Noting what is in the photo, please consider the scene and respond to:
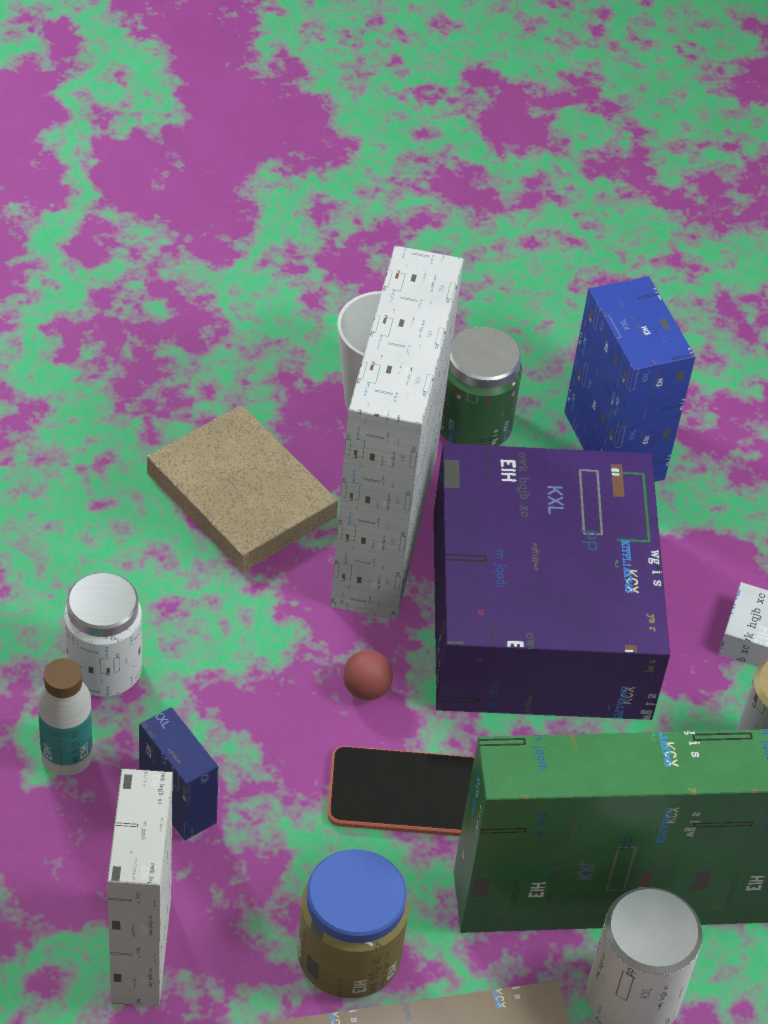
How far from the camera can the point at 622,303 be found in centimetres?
215.8

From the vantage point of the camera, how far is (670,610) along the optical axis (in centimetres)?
215.4

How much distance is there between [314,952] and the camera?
1.849m

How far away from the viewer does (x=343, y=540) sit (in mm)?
2055

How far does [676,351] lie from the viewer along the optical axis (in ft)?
6.971

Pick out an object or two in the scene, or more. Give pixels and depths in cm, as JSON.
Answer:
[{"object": "box", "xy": [548, 583], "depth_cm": 204.1}, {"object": "jar", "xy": [481, 387], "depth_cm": 218.7}]

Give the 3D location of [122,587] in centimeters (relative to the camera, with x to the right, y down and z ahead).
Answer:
(-21.6, 6.2, 200.0)

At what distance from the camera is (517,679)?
203.0 centimetres

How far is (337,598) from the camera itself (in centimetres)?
211.7

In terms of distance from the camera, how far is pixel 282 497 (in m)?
2.172

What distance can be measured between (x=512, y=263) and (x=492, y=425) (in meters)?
0.259

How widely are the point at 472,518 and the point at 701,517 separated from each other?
26.0 centimetres

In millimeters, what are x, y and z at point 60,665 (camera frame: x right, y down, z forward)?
(-257, 122, 1927)

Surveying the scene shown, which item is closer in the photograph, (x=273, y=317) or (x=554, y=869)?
(x=554, y=869)

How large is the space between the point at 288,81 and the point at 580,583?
0.786 meters

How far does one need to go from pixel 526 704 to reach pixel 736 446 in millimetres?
383

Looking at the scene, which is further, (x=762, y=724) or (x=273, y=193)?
(x=273, y=193)

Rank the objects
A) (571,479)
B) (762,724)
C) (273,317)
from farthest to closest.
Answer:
(273,317), (571,479), (762,724)
